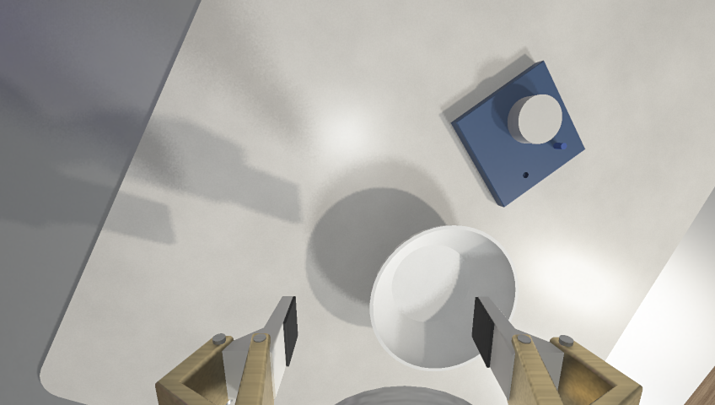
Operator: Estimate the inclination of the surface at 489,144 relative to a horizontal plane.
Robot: 0°.
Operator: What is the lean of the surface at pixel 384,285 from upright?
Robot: 43°.
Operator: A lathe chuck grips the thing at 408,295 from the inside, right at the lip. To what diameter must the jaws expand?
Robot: 90 mm.
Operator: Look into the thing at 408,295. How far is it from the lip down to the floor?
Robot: 24 mm.
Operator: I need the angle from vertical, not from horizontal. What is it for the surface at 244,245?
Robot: 90°.
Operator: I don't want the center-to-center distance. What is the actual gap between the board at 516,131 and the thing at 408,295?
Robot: 30 mm.
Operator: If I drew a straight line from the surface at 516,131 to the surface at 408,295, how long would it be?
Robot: 124 mm.
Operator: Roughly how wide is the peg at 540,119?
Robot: 29 mm.
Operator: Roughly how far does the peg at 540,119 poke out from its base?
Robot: 11 mm.
